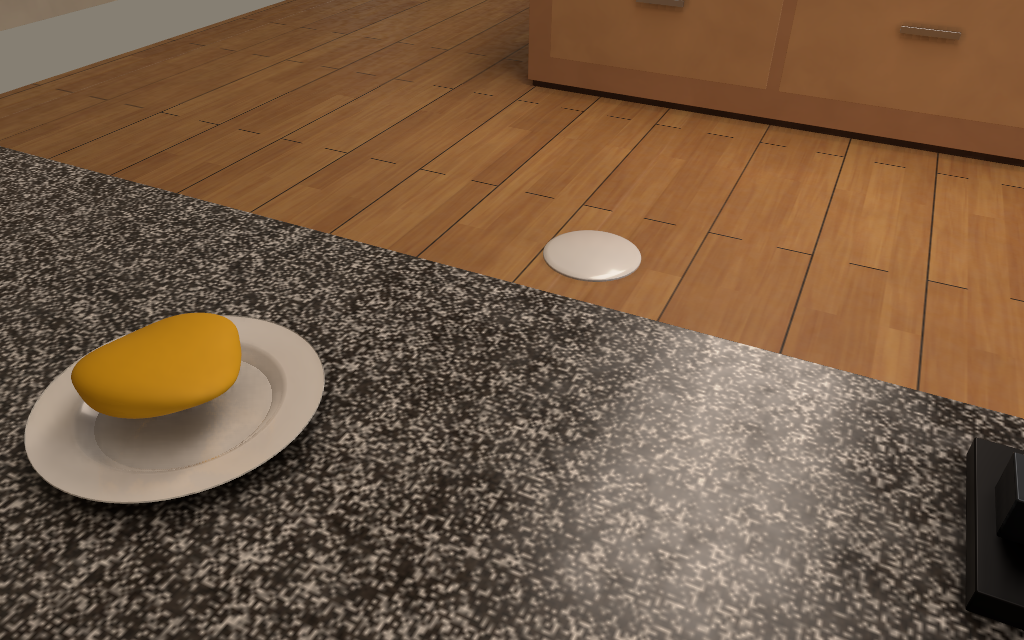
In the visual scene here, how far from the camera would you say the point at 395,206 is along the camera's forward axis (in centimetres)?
317.2

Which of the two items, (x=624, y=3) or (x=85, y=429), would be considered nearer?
(x=85, y=429)

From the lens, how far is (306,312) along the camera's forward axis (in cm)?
93.8

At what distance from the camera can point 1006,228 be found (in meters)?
3.059

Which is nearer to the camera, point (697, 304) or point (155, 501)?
point (155, 501)

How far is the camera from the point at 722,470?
2.398 ft

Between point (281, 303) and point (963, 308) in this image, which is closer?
point (281, 303)

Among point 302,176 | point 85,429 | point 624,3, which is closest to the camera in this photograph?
point 85,429

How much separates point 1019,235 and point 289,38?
431.7 cm

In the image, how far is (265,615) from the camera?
23.70 inches

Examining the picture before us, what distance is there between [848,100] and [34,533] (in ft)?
12.587

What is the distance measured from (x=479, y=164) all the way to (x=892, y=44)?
1932 millimetres

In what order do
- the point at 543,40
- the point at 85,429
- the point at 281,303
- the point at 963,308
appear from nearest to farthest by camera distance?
1. the point at 85,429
2. the point at 281,303
3. the point at 963,308
4. the point at 543,40

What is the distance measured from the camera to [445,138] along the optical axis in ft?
12.342

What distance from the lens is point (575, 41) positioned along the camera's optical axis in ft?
13.562

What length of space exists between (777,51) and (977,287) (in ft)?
5.216

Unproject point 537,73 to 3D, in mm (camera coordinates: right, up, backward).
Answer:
(142, 1371, -4327)

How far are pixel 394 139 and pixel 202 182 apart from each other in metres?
0.908

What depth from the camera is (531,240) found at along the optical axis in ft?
9.683

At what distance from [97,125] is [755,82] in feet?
10.719

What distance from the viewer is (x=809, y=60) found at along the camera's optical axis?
144.87 inches

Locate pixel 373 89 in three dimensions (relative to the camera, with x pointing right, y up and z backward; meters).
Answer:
(-0.771, 1.283, -4.329)

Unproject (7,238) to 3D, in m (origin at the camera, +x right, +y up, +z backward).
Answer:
(-0.700, 0.113, -1.079)
